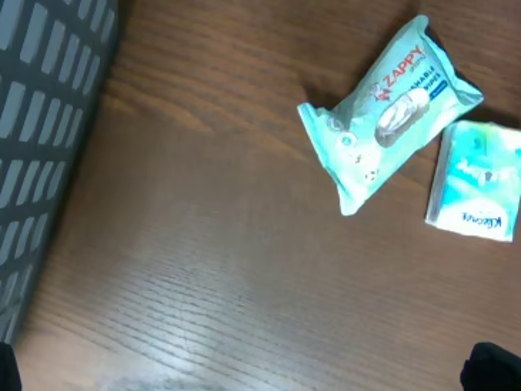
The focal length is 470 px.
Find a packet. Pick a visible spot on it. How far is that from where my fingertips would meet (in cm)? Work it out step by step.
Where the fingertips would meet: at (232, 371), depth ~ 9.5 cm
Packet: at (408, 99), depth ~ 29.8 cm
Forward = object depth - fingertip depth = 29.8 - 9.5 = 20.3 cm
Right of the fingertips ~ 11.1 cm
Down from the fingertips ~ -10.3 cm
Distance = sqrt(forward**2 + right**2 + down**2) = sqrt(20.3**2 + 11.1**2 + (-10.3)**2) = 25.3 cm
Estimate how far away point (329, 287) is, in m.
0.344
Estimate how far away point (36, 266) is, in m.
0.344
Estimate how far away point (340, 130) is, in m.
0.298
